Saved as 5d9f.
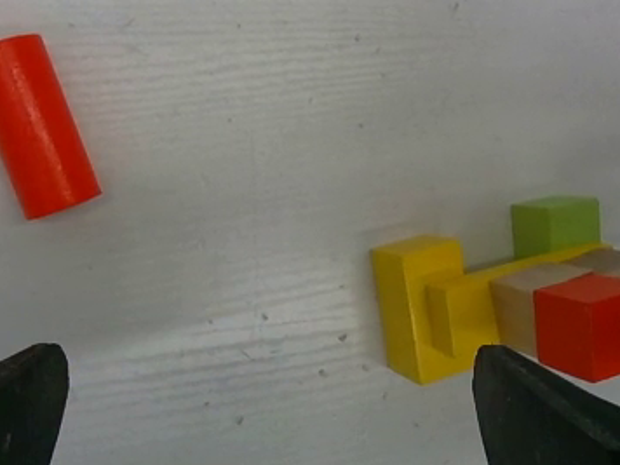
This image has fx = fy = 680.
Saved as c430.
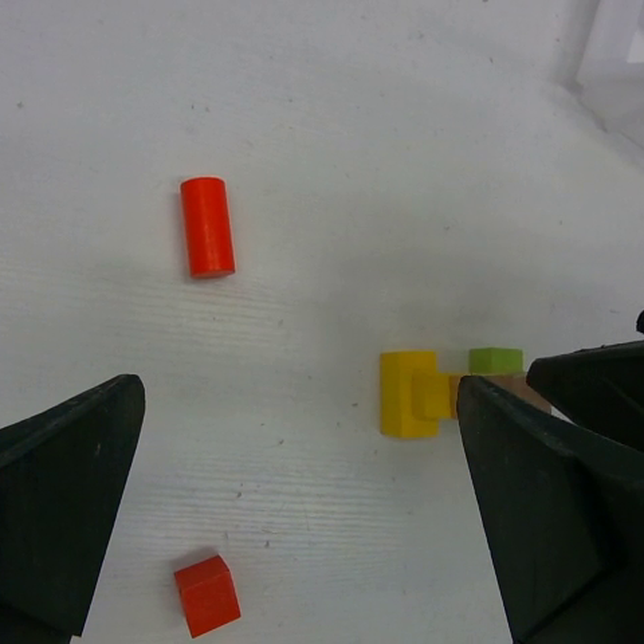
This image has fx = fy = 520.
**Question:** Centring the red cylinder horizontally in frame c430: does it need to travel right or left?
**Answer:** right

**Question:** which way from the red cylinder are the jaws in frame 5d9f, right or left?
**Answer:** right

